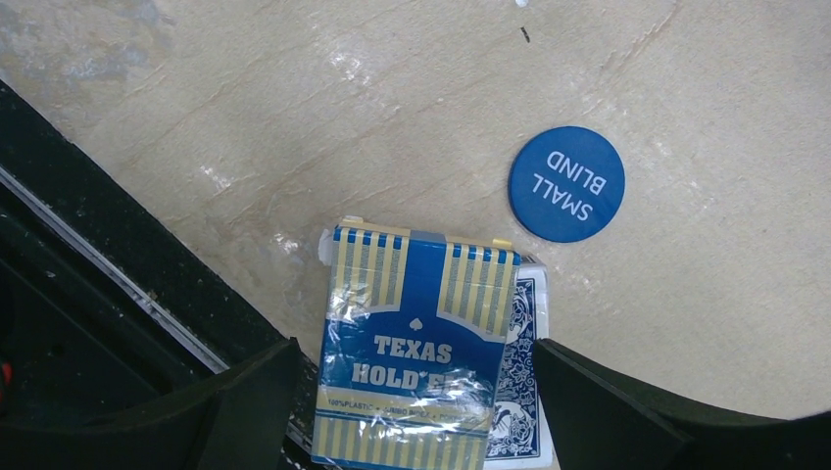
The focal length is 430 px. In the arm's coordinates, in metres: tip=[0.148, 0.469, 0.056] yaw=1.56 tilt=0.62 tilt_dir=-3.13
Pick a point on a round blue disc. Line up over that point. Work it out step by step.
Round blue disc: pixel (566, 183)
Going straight down, the gripper lands at: (416, 340)
Offset right in the image: about 0.063 m
Offset up in the image: about 0.056 m
Image right, in the arm's axes = (cos(yaw), sin(yaw)) = (cos(1.56), sin(1.56)) = (0.011, 1.000)
Image up, in the arm's axes = (-sin(yaw), cos(yaw)) = (-1.000, 0.011)
Move = offset right * image right + offset up * image up = 0.063 * (0.011, 1.000) + 0.056 * (-1.000, 0.011) = (-0.055, 0.064) m
Goal = tip + move = (0.148, 0.469) + (-0.055, 0.064) = (0.093, 0.533) m
Length of the move = sqrt((-0.055)^2 + 0.064^2) = 0.084 m
Lined up already (within 0.02 m)? 0.084 >= 0.02, so no
